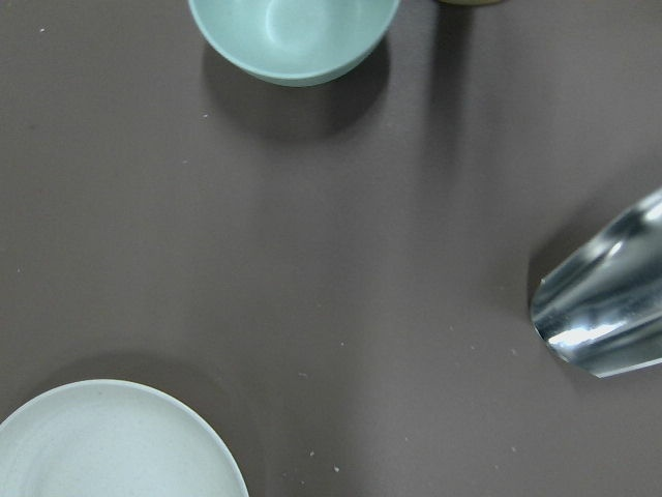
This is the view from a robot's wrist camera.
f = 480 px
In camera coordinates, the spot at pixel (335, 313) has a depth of 0.307 metres.
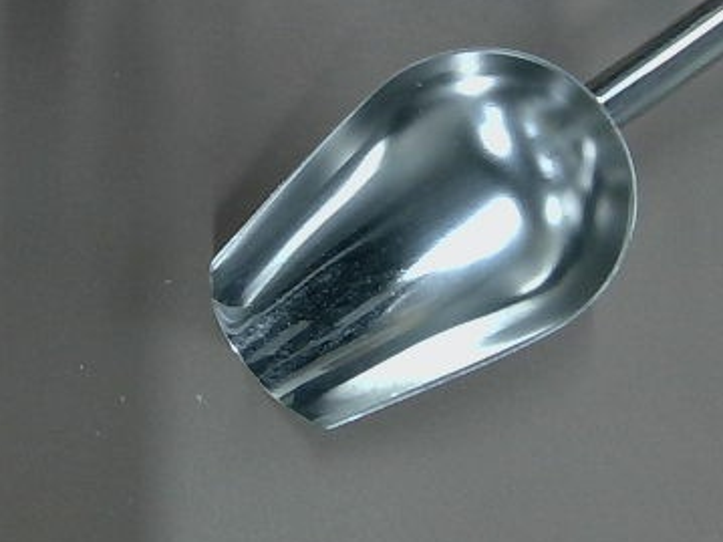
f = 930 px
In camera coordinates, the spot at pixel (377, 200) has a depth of 0.319 metres.
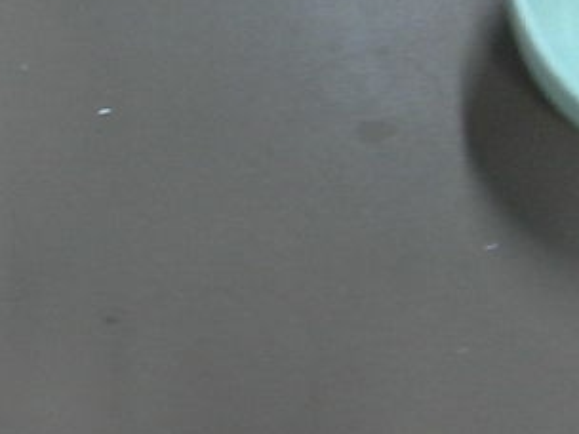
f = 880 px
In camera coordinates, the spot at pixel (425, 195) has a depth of 0.306 metres.
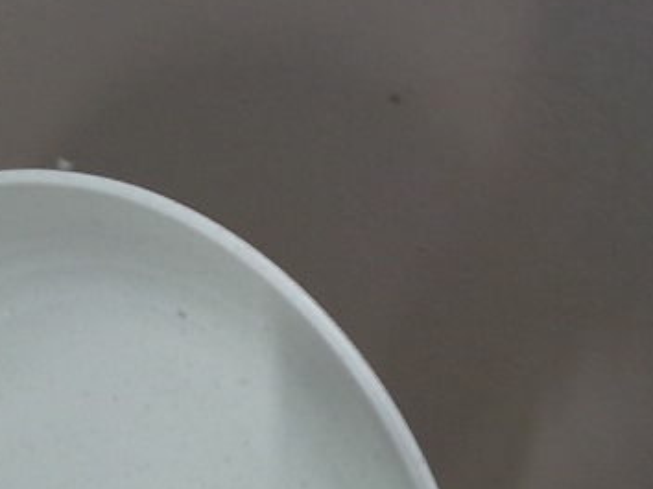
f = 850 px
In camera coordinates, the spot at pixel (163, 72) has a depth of 0.308 metres.
